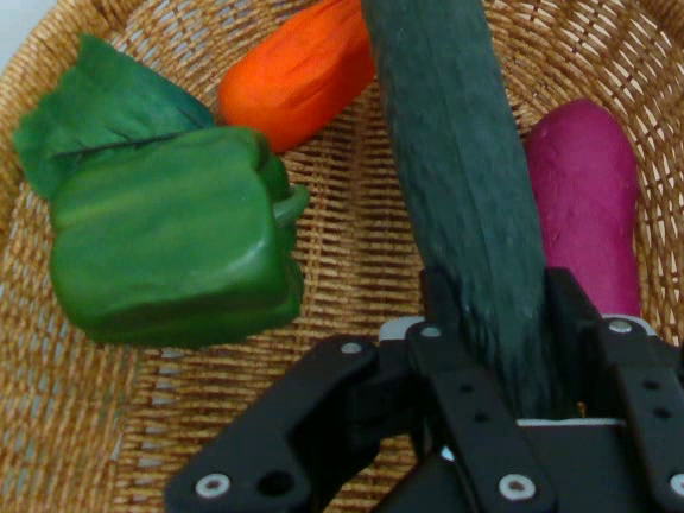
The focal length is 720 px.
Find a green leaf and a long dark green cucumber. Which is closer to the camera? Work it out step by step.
Green leaf: at (101, 109), depth ≈ 27.2 cm
Long dark green cucumber: at (445, 145), depth ≈ 18.8 cm
Comparison: 18.8 < 27.2
Closer: long dark green cucumber
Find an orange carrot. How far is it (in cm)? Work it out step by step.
Location: (303, 68)
Edges: (273, 32), (338, 110)
Size in pixels = √((338 − 273)² + (110 − 32)²) = 102 px
True size ≈ 4.0 cm
Distance = focal length × true size / size in pixels = 720 × 4.0 / 102 = 28.2 cm
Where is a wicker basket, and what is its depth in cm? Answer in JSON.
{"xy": [358, 265], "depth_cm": 29.0}
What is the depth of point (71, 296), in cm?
23.6
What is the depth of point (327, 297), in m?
0.28
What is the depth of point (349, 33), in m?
0.28
